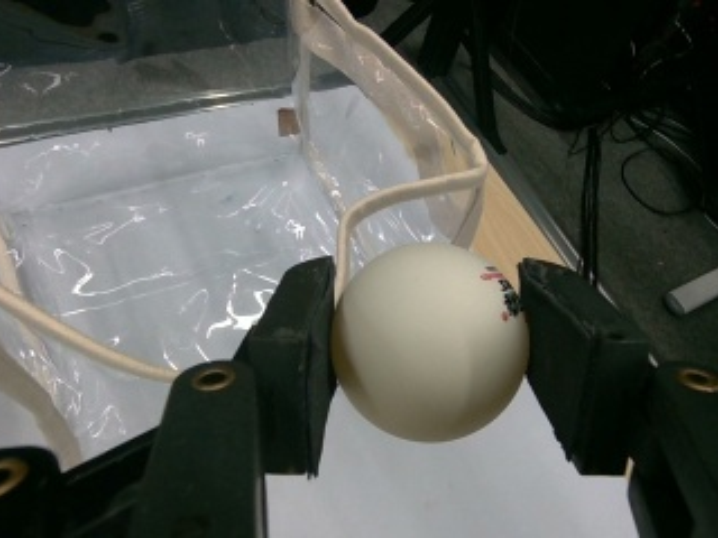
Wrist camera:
Give me the range from the camera to the ball. Roughly is fine.
87 millimetres
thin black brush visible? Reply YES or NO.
NO
